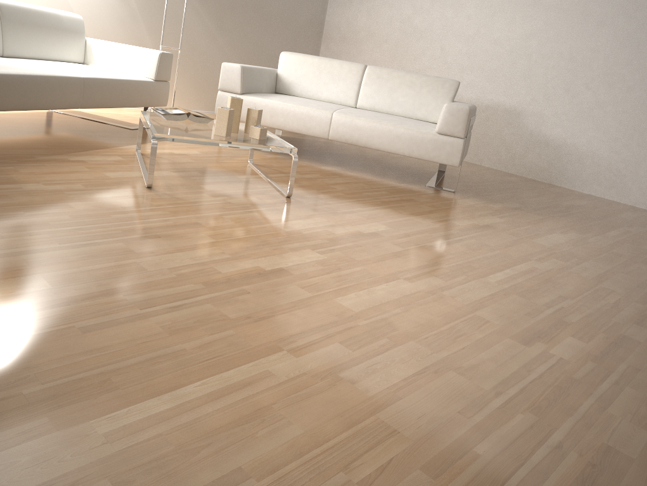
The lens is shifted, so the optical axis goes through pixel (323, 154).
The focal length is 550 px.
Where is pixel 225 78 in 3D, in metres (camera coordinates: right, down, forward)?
(-0.70, -0.54, 3.95)

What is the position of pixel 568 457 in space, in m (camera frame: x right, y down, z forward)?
(0.49, 0.60, 1.10)

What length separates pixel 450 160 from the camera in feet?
11.6

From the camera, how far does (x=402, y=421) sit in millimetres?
1119

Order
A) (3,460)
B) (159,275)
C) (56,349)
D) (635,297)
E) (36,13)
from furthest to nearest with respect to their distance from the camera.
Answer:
1. (36,13)
2. (635,297)
3. (159,275)
4. (56,349)
5. (3,460)

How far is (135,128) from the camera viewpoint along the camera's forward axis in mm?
3976

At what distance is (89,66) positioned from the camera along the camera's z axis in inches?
149

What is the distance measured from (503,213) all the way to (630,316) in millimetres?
1358

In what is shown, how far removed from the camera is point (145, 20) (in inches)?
197

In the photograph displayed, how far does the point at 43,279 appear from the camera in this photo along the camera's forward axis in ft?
4.79

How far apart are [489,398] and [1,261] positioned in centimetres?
132

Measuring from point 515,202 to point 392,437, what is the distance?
288cm

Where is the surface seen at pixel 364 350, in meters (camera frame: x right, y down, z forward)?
(0.10, 0.49, 1.38)

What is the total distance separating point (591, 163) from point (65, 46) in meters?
4.19

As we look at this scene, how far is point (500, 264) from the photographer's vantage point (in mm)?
2275

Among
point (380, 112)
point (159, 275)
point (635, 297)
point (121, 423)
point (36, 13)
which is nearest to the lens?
point (121, 423)

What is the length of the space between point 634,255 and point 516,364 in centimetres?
175

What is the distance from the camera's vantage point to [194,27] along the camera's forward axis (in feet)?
17.7

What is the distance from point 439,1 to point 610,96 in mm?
1918

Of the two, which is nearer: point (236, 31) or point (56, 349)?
point (56, 349)

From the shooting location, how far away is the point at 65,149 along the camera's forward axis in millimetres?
2990

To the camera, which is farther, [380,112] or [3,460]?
[380,112]

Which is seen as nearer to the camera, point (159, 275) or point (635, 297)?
point (159, 275)
